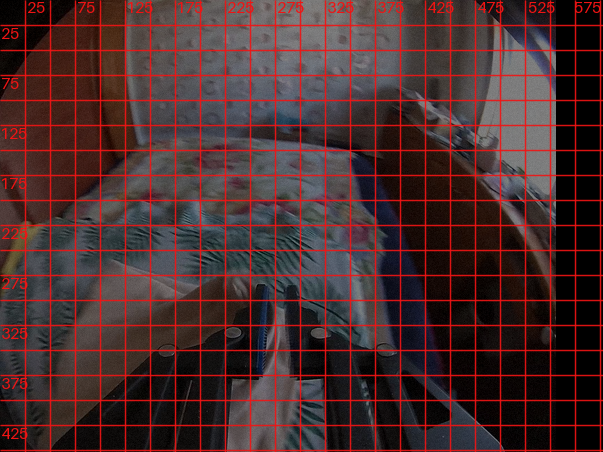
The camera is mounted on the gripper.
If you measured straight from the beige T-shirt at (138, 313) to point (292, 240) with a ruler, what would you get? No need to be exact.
It's about 0.19 m.
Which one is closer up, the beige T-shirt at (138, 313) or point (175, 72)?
It looks like the beige T-shirt at (138, 313) is nearer.
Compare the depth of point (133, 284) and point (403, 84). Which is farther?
I'd go with point (403, 84).
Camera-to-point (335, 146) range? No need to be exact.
Depth: 1.63 m.
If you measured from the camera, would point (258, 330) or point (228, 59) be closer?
Looks like point (258, 330).
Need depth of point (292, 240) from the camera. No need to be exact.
0.27 m from the camera.
